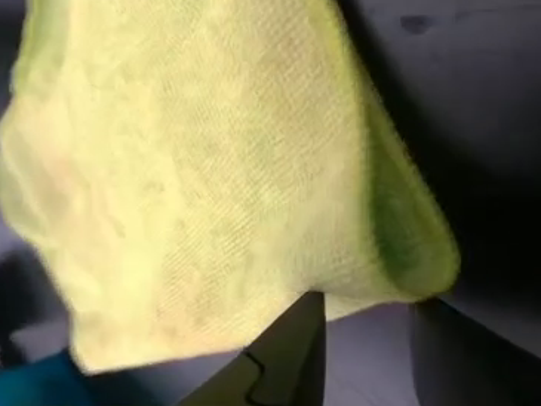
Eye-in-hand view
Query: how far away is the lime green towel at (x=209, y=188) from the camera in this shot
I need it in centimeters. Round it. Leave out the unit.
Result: 15
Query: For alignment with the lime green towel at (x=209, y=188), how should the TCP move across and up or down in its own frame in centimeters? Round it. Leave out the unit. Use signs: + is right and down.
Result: (-4, -2)
